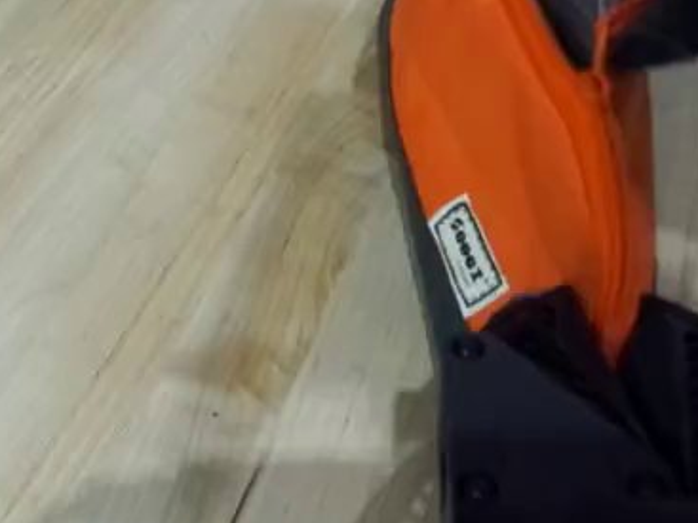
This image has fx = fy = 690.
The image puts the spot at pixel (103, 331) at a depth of 0.26 m.
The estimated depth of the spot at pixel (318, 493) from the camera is 0.24 m.
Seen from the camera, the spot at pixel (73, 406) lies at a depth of 0.25 m.
